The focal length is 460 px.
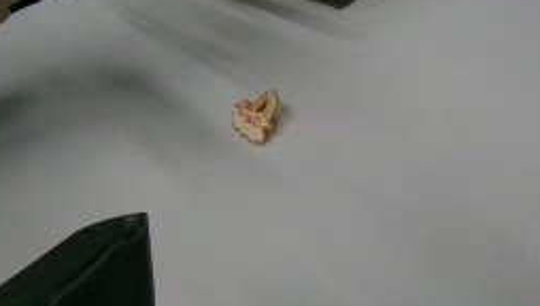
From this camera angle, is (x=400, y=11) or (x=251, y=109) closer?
(x=251, y=109)

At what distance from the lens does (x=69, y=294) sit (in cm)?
6.5

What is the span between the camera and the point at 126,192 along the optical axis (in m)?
0.27

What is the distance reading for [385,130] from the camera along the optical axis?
23.4cm

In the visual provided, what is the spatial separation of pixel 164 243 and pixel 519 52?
0.695 ft

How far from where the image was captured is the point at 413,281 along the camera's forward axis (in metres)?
0.17

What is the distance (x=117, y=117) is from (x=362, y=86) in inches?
6.54

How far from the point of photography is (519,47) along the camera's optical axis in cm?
24.6

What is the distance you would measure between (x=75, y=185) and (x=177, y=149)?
0.07m

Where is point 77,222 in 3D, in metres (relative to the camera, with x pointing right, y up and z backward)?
(-0.103, -0.038, -0.261)

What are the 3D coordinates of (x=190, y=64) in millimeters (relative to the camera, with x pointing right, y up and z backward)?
(-56, 63, -347)

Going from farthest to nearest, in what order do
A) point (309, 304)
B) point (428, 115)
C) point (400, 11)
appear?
point (400, 11) → point (428, 115) → point (309, 304)

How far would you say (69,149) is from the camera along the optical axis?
0.32m

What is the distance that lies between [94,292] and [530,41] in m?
0.26

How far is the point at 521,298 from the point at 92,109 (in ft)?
0.98

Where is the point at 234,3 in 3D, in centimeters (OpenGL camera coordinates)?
(-2.7, 12.2, -39.6)

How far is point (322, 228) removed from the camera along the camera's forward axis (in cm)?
20.3

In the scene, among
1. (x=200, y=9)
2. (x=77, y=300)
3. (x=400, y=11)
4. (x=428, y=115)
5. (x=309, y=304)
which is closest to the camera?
(x=77, y=300)

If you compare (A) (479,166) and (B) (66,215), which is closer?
(A) (479,166)

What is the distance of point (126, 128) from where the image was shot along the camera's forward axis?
0.31 m

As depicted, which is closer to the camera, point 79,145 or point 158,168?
point 158,168

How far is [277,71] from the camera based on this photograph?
305 mm

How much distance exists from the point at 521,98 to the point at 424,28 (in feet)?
0.29
